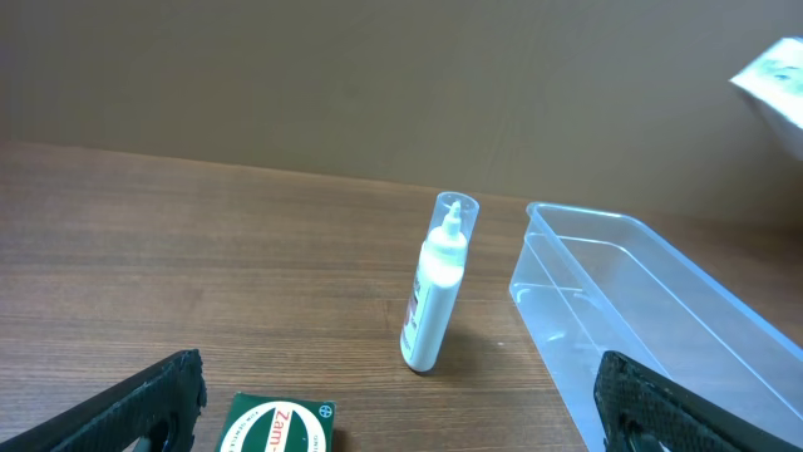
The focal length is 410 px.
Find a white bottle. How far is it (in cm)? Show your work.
Location: (444, 249)
Opposite edges: (415, 276), (458, 287)
Apparent size = sqrt((458 - 415)^2 + (287 - 276)^2) = 44 px
Physical size: about 3.0 cm
Depth = focal length * physical size / apparent size = 410 * 3.0 / 44 = 28.0 cm
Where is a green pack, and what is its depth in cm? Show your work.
Location: (274, 425)
Opposite edges: (226, 422), (333, 422)
Apparent size = 333 - 226 = 107 px
Physical size: about 5.9 cm
Depth = focal length * physical size / apparent size = 410 * 5.9 / 107 = 22.6 cm
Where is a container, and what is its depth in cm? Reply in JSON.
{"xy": [600, 250], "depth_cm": 42.2}
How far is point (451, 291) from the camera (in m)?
0.276
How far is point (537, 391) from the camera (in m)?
0.322
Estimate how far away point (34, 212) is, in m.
0.390
